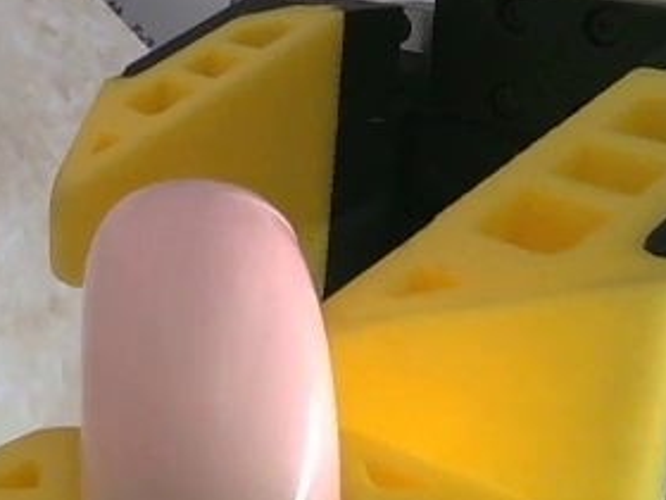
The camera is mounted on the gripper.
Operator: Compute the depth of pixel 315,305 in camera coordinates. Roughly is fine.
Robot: 8 cm.
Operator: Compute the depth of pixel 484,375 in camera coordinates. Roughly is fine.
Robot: 9 cm.
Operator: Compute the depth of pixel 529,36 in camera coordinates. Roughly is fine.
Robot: 16 cm.
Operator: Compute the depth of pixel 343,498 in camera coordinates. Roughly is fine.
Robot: 8 cm.
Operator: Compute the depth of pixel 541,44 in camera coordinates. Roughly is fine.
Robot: 16 cm.
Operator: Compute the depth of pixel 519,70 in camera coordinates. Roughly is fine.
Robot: 16 cm.
